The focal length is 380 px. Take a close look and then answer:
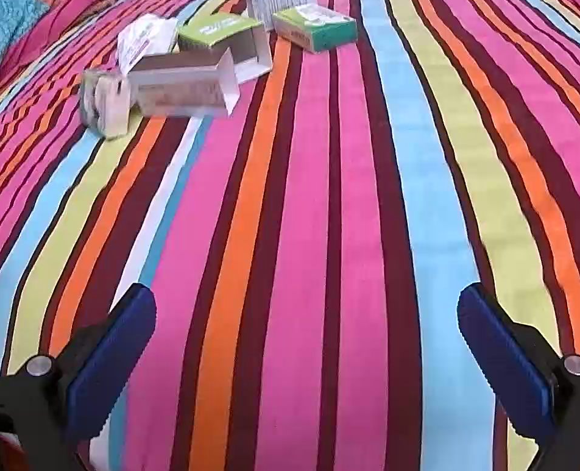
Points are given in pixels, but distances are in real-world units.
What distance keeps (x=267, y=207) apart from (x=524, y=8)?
0.46 metres

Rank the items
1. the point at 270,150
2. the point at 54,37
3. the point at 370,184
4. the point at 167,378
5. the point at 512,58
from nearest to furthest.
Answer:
the point at 167,378 → the point at 370,184 → the point at 270,150 → the point at 512,58 → the point at 54,37

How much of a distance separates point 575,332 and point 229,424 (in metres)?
0.16

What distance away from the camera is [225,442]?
14.3cm

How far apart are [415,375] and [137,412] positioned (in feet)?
0.42

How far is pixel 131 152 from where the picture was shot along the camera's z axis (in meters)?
0.27

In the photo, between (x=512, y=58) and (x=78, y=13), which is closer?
(x=512, y=58)

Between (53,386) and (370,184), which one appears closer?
(53,386)

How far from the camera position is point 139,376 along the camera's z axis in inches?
6.43

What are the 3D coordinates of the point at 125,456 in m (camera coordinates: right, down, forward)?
(-0.079, 0.109, 0.145)

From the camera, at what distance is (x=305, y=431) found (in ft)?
0.46

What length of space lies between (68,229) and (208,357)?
0.14m

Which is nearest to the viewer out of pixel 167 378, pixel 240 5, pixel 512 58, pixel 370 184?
pixel 167 378

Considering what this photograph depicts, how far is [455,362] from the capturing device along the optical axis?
14.3cm

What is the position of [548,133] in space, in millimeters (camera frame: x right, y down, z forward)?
(185, -67, 213)

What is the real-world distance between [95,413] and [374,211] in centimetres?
16.7

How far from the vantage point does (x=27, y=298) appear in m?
0.20

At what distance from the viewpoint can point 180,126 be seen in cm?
28.1

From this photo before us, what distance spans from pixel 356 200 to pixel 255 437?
0.441 feet

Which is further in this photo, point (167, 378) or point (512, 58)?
point (512, 58)

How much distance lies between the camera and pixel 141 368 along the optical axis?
0.17 meters

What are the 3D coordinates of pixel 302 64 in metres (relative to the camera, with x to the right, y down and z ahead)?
(0.010, -0.154, 0.312)

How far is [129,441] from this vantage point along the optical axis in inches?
5.82
